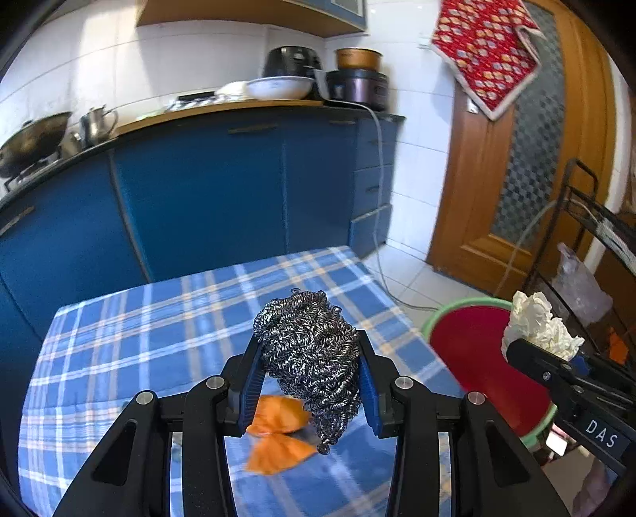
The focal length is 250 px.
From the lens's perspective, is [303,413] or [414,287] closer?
[303,413]

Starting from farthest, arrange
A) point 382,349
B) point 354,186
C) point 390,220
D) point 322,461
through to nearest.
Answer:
point 390,220 → point 354,186 → point 382,349 → point 322,461

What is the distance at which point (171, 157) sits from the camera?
0.440 meters

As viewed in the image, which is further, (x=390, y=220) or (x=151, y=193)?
(x=390, y=220)

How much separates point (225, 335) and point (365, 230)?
1069mm

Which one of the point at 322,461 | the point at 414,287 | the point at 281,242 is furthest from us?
the point at 414,287

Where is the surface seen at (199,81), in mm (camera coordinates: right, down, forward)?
(-484, -818, 735)

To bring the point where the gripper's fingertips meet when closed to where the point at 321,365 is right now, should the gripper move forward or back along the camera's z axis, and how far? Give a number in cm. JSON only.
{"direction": "back", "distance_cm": 3.7}

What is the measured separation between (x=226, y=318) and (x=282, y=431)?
16.0cm

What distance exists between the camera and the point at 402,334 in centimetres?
25.8

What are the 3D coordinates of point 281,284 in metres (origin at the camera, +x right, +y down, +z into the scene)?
(-0.042, 0.017, 0.331)

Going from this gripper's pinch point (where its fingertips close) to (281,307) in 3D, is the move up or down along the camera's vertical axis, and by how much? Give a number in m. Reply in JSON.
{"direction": "up", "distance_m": 0.019}

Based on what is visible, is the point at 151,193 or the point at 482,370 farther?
the point at 151,193

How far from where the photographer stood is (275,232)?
79.2cm

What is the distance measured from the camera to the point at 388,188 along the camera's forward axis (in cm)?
124.3

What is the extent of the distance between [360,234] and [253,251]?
64.2cm

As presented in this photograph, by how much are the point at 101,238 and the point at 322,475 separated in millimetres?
585

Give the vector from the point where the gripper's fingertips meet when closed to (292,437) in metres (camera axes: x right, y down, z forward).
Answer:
(-0.016, 0.103, 0.040)

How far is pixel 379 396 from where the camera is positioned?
72mm

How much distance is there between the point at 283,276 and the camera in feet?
1.133

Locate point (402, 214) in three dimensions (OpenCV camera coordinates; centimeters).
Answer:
(51.7, -33.2, 131.8)

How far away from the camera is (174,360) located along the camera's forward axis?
0.750 ft

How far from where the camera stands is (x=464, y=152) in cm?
85.2

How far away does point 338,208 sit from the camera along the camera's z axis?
997mm

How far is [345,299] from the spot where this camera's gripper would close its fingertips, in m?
0.181

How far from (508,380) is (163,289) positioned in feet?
2.017

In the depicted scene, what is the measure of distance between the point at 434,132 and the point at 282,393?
4.158 ft
